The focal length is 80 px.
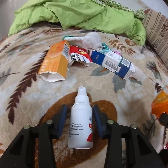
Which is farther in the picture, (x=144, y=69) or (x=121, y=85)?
(x=144, y=69)

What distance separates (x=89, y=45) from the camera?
177mm

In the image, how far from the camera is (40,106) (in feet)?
0.37

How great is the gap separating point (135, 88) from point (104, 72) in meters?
0.09

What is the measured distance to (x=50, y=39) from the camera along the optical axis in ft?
0.83

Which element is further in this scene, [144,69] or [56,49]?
[144,69]

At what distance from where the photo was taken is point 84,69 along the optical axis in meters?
0.18

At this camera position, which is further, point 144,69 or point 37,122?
point 144,69

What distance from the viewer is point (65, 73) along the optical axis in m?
0.14

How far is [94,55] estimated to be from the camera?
0.20 m

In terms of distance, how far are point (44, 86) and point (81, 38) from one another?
0.14m

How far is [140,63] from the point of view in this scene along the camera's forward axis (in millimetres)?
259

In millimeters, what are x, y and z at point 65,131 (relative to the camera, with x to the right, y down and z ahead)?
(-26, 68, 97)

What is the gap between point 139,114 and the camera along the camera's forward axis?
0.423 feet

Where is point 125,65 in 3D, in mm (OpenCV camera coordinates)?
(102, -46, 171)

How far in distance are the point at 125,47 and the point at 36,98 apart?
1.358 feet

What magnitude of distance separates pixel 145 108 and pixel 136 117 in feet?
0.14
